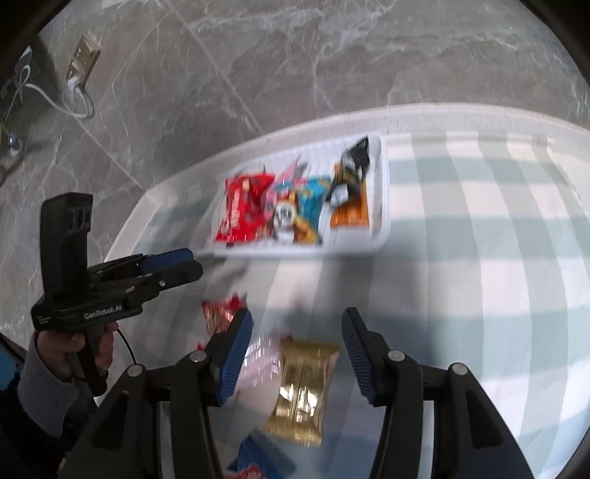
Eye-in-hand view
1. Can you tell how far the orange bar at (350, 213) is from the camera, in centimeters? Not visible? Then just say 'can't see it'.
23.8 cm
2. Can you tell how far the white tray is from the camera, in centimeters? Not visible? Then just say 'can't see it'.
20.1 cm
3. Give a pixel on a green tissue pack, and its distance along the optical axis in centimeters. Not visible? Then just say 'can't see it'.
can't see it
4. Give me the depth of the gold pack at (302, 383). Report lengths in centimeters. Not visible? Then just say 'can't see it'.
15.4 cm
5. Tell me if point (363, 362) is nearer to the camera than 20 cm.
yes
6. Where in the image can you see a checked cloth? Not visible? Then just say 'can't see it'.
(479, 258)
